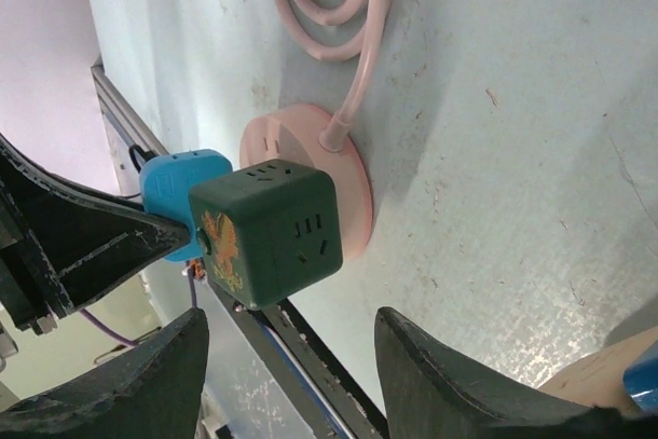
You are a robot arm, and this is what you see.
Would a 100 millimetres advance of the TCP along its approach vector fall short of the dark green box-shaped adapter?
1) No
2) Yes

1

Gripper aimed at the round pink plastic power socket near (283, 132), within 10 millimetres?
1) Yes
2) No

2

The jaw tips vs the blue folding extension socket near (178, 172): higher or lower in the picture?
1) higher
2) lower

2

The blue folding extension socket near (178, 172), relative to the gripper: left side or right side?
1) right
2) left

2

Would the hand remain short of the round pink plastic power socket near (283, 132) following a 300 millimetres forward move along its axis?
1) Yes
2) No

2

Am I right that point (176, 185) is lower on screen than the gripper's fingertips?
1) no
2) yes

1

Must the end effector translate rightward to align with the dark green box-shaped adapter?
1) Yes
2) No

2

